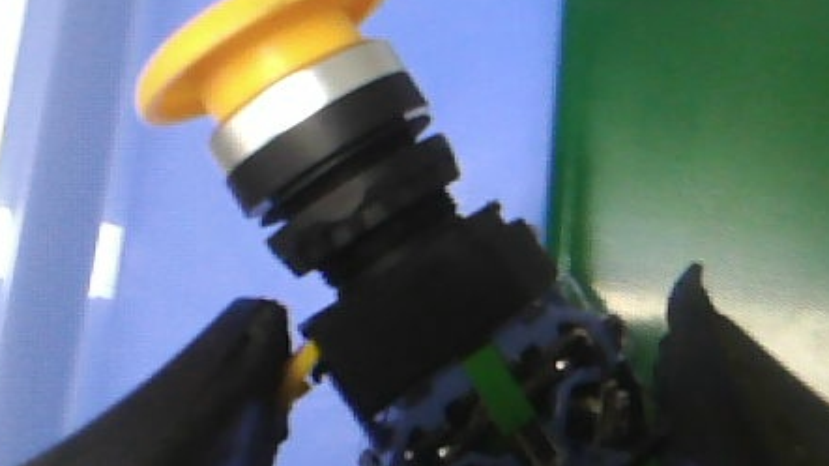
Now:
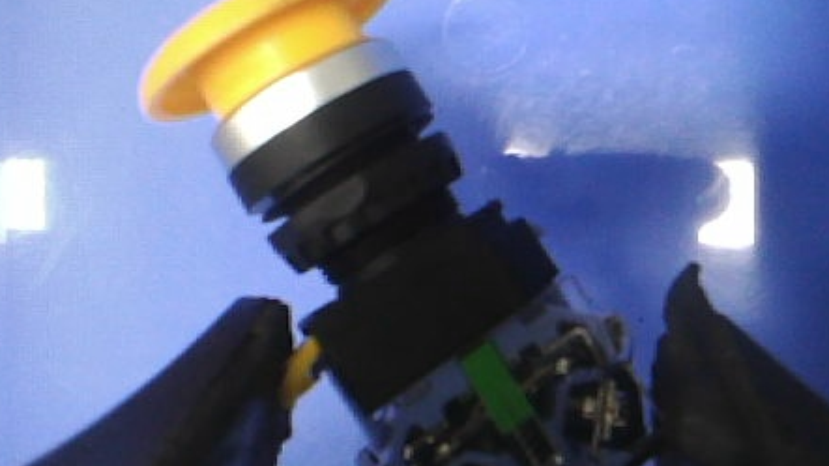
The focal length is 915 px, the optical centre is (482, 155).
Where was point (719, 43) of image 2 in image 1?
[548, 119]
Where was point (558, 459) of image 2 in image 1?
moved
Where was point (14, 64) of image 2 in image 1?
hidden
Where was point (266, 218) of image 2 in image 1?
on the gripper
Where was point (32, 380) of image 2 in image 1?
[147, 266]
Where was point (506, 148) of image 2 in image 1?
hidden
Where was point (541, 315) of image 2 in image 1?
on the gripper
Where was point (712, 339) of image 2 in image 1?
on the gripper
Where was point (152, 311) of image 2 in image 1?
[221, 234]
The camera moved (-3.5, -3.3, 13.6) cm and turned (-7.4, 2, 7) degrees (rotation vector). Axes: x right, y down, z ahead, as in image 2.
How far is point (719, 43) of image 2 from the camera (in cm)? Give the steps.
In image 1: (548, 119)
Lens distortion: small
Without the rotation = (548, 119) rotated by (7.4, -2, -7) degrees = (504, -6)
Shift in x = 504 − 719 = -215 px
Pixels from centre = 504 − 482 = 22 px
Depth = (focal length × move right − pixels from centre × move ahead) ÷ shift = (915 × (-3.5) − 22 × 13.6) ÷ (-215) = (-3202.5 − 299.2) ÷ (-215) = -3501.7 ÷ (-215) = 16.3 cm
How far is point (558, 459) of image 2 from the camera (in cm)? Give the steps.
In image 1: it moved, so can't triangulate
Estimated depth ≈ 10.8 cm
